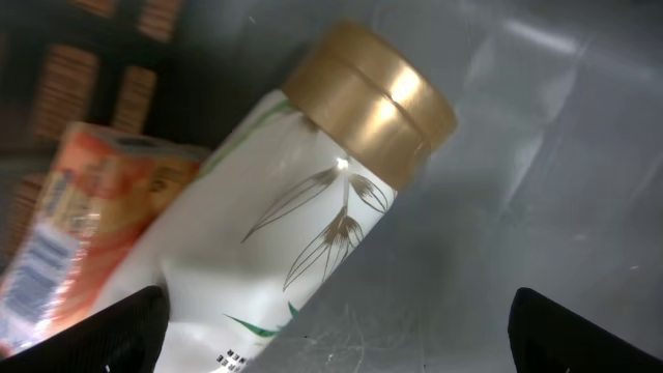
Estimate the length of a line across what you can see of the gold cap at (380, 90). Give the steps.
Actual span ≈ 2.5 cm
Opposite edges: (338, 142), (405, 61)
Apparent span = √((405 - 338)² + (142 - 61)²) = 105 px
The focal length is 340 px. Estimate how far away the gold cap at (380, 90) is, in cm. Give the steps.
Distance from the camera = focal length × actual span / apparent span = 340 × 2.5 / 105 = 8.1 cm
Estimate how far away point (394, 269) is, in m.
0.14
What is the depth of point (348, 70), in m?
0.08
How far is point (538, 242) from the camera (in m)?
0.13
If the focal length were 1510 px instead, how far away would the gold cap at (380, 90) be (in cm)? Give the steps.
Distance from the camera = focal length × actual span / apparent span = 1510 × 2.5 / 105 = 36.0 cm
